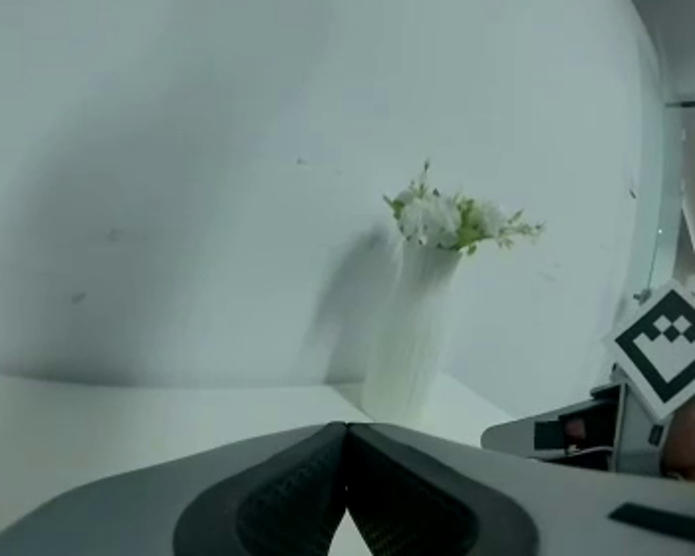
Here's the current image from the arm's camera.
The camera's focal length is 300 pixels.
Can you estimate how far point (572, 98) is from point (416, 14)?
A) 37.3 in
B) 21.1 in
B) 21.1 in
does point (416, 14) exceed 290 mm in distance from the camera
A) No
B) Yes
B) Yes
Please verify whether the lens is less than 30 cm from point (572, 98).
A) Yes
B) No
B) No
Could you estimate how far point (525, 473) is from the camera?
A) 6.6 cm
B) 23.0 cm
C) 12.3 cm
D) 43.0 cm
A) 6.6 cm
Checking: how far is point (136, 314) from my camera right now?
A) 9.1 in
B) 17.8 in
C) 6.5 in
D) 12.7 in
D) 12.7 in
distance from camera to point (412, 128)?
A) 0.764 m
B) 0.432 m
B) 0.432 m
